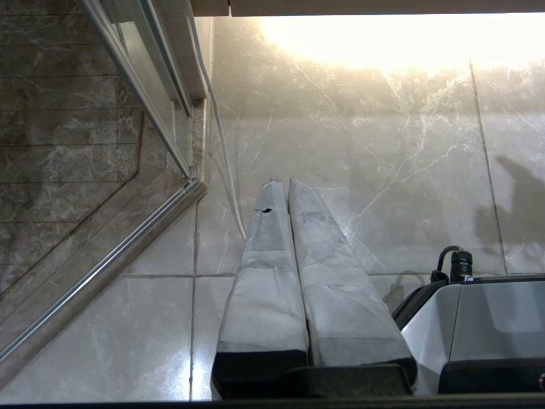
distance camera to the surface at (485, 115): 0.800 metres
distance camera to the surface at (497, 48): 0.845 metres
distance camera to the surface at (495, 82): 0.822 metres
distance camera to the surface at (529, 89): 0.821 metres
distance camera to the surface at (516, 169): 0.770 metres
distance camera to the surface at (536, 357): 0.445 metres
